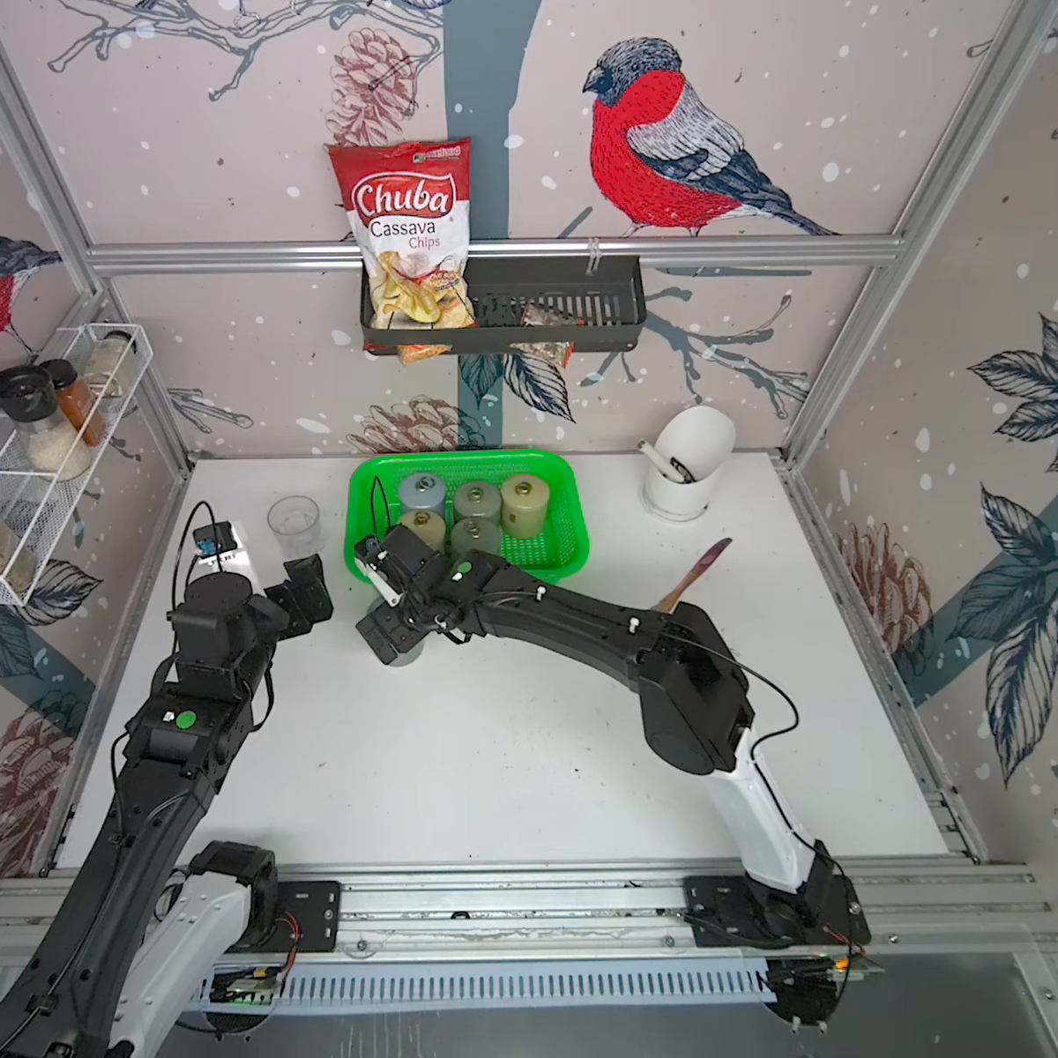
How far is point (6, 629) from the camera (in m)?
0.812
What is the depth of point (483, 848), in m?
0.801
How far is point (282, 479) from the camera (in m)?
1.214
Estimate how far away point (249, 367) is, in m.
1.130
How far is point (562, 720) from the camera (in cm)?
89.8
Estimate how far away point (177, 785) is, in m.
0.489
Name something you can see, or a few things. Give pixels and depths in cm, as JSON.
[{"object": "pale spice jar", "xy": [106, 356], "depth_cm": 87.5}, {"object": "black lid spice jar", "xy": [27, 395], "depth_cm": 68.7}, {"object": "orange spice bottle", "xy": [74, 398], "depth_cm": 76.3}, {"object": "aluminium base rail", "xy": [510, 913], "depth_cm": 75.7}, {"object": "white utensil handle", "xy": [666, 468], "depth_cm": 106.1}]
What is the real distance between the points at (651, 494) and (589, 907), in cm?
63.2
